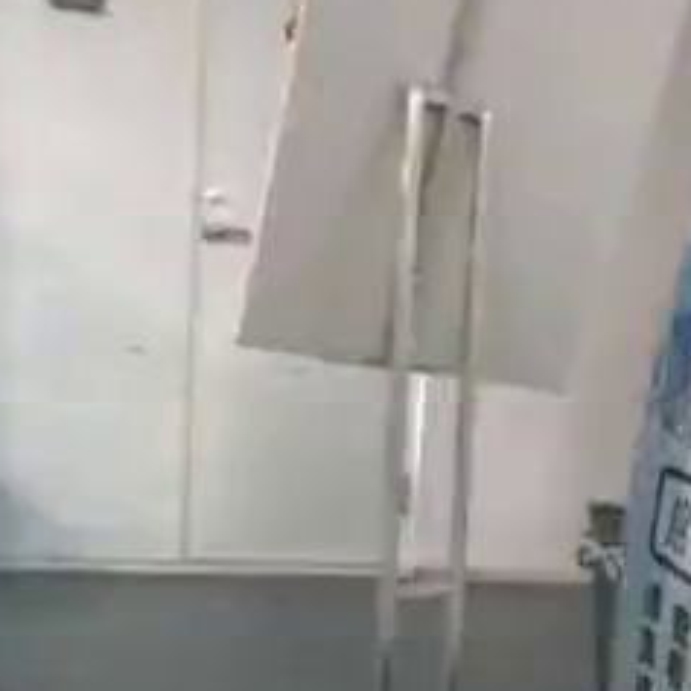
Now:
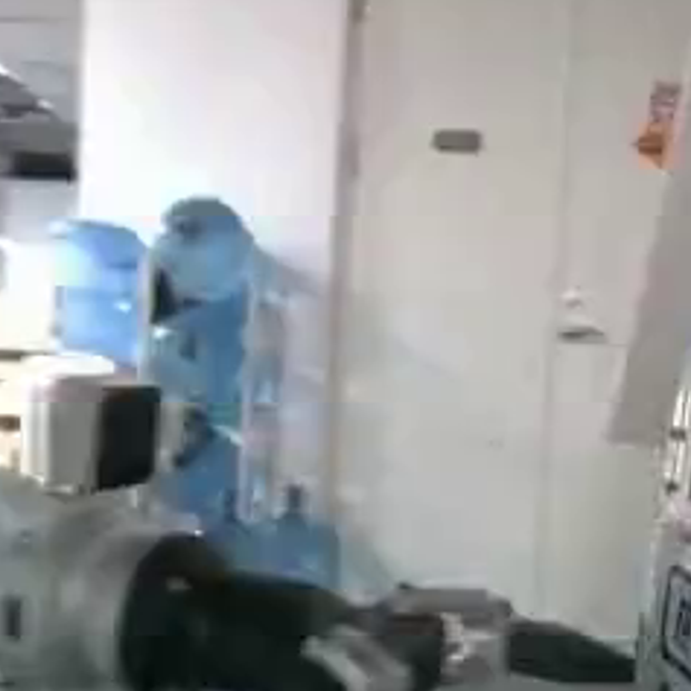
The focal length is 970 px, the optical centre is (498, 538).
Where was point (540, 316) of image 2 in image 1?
[180, 210]
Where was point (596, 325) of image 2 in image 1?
[243, 224]
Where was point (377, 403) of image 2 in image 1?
out of view
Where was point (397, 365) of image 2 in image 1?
[11, 257]
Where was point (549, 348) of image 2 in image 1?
[194, 247]
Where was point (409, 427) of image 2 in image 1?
[28, 328]
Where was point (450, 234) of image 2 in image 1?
[70, 108]
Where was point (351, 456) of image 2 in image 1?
out of view
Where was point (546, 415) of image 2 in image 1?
[189, 320]
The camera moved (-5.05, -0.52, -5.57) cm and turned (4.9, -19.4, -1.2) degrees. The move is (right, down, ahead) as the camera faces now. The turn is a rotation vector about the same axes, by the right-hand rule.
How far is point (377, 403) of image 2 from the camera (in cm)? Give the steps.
In image 1: out of view, so can't triangulate
Depth by eye ≈ 315.7 cm
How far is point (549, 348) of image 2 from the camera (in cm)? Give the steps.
In image 1: (194, 247)
Lens distortion: small
With the camera's turn undone = (194, 247) rotated by (-4.9, 19.4, 1.2) degrees = (540, 344)
Shift in x = 540 - 549 = -9 px, too small to triangulate
Depth by eye ≈ 311.1 cm
